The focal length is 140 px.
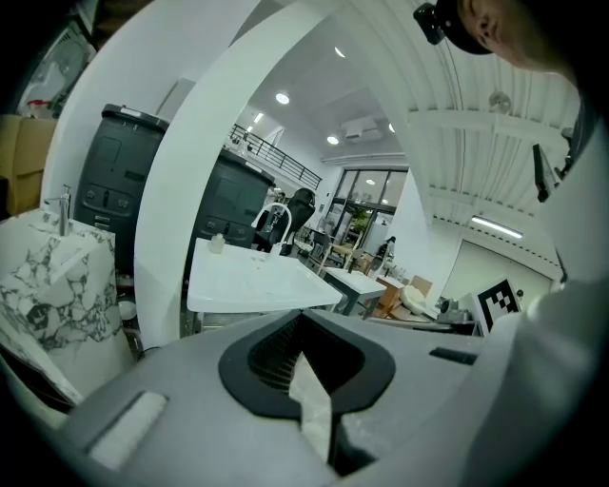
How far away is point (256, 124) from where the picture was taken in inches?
183.11

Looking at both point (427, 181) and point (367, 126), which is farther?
point (367, 126)

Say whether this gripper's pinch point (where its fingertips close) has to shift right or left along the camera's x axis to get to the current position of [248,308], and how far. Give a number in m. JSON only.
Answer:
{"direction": "left", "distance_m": 0.183}

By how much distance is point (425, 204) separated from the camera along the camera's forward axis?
292.1 centimetres

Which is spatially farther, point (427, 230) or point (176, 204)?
point (427, 230)

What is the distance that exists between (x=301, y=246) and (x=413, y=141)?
7.074ft

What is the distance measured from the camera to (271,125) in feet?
16.36

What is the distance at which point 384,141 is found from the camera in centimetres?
459.6

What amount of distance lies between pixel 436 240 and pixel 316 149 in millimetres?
6460

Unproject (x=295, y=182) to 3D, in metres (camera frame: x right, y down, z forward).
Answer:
(-0.370, -2.739, 6.317)

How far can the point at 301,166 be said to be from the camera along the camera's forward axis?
6.25 metres

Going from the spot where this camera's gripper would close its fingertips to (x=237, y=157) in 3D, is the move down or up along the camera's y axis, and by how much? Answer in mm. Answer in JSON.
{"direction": "up", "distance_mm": 564}

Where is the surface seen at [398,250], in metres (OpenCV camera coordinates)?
(3.206, 0.310, 4.349)

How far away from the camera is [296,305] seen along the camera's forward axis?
55.1 centimetres

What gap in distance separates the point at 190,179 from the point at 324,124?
6560 millimetres

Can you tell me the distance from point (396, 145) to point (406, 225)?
3.16m

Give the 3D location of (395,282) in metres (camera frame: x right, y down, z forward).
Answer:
(1.577, 0.715, 2.174)

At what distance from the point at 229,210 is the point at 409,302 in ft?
15.09

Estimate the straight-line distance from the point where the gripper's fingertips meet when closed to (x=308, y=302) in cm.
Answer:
53.2

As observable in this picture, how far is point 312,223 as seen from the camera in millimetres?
6507

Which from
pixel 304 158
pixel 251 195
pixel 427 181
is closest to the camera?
pixel 251 195

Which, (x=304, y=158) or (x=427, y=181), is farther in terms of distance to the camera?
(x=304, y=158)

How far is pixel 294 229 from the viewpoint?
5.323ft

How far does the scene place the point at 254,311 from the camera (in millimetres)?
434

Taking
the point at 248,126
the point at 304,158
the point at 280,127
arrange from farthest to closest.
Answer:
1. the point at 304,158
2. the point at 280,127
3. the point at 248,126

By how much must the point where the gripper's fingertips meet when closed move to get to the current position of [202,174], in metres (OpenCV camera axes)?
(-0.377, -0.298, 0.322)

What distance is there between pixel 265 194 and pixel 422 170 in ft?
8.79
